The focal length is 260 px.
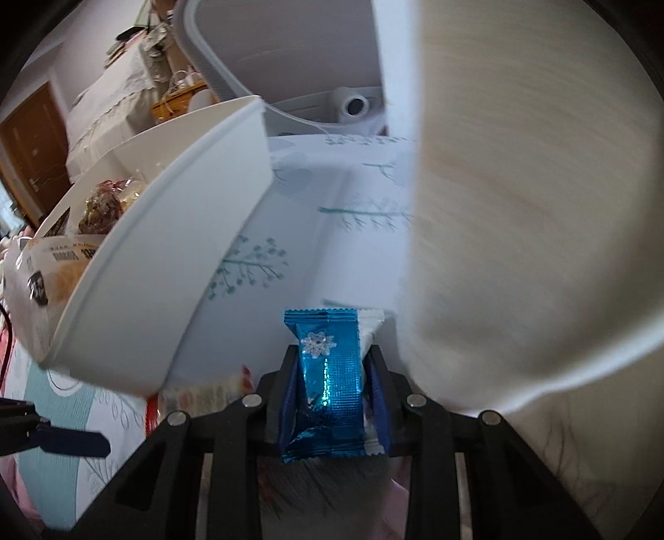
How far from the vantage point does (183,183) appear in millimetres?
106

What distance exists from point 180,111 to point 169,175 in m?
1.28

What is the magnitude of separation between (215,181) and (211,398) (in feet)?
0.40

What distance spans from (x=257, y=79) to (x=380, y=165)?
28.8 centimetres

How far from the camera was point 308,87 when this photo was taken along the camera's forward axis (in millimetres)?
358

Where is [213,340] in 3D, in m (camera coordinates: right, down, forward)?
(-0.075, 0.034, 0.145)

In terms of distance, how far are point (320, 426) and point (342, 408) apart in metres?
0.01

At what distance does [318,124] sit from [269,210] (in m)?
0.28

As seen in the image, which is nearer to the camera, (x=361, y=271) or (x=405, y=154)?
(x=361, y=271)

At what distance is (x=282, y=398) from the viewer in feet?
0.24

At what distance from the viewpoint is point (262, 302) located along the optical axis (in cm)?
15.8

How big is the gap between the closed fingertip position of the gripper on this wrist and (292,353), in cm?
3.5

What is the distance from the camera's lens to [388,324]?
0.14 m

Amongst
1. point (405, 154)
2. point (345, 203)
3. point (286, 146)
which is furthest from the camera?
point (286, 146)

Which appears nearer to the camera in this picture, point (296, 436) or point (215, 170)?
point (296, 436)

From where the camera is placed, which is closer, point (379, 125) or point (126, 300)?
point (126, 300)

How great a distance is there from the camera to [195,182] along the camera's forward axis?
0.371ft

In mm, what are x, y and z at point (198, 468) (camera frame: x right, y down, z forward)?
(-40, 54, 53)

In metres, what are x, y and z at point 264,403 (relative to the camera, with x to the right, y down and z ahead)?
(-0.022, 0.037, 0.072)

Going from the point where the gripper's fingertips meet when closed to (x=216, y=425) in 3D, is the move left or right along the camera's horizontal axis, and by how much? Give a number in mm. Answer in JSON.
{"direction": "left", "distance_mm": 37}

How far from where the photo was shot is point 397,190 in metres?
0.20

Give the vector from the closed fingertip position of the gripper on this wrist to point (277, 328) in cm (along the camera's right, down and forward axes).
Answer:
(-3.4, -1.2, 1.7)

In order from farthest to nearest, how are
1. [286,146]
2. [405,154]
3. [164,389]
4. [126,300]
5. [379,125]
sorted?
[379,125]
[286,146]
[405,154]
[164,389]
[126,300]

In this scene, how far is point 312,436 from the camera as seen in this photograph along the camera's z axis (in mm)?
84

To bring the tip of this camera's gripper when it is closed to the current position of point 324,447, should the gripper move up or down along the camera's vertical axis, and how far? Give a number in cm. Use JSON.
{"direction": "down", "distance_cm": 2.5}

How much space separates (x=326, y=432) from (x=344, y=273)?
0.331 feet

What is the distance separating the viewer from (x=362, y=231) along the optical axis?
0.18 m
